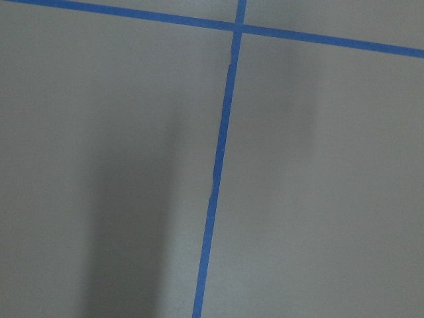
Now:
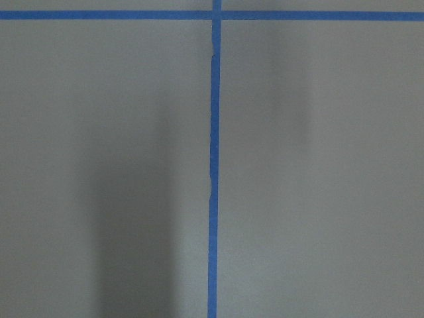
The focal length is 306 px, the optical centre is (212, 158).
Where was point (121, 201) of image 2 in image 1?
[125, 189]
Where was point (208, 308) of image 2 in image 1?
[194, 303]
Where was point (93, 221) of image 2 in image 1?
[96, 205]
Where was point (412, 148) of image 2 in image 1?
[405, 175]
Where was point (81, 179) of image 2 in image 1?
[90, 164]
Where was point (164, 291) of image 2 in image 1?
[155, 281]
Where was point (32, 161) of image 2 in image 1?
[45, 140]
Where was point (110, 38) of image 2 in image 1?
[137, 35]
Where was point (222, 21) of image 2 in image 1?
[242, 34]
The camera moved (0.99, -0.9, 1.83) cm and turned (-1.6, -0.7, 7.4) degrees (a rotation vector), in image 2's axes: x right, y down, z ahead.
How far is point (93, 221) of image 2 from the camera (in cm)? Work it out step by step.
Same point in image 1: (96, 205)
Lens distortion: small
Corrected for the turn = (96, 205) rotated by (1.6, 0.7, -7.4) degrees = (107, 210)
Shift in x = 107 - 93 = 14 px
Pixels from centre = 107 - 212 = -105 px
Depth = (focal length × move right - pixels from centre × move ahead) / shift = (306 × 0.99 - (-105) × 1.83) / 14 = (302.94 - (-192.15)) / 14 = 495.09 / 14 = 35.4 cm
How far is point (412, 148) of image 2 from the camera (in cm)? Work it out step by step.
Same point in image 1: (405, 175)
Lens distortion: small
Corrected for the turn = (405, 175) rotated by (1.6, 0.7, -7.4) degrees = (410, 141)
Shift in y = 141 - 148 = -7 px, too small to triangulate
Depth ≈ 34.1 cm
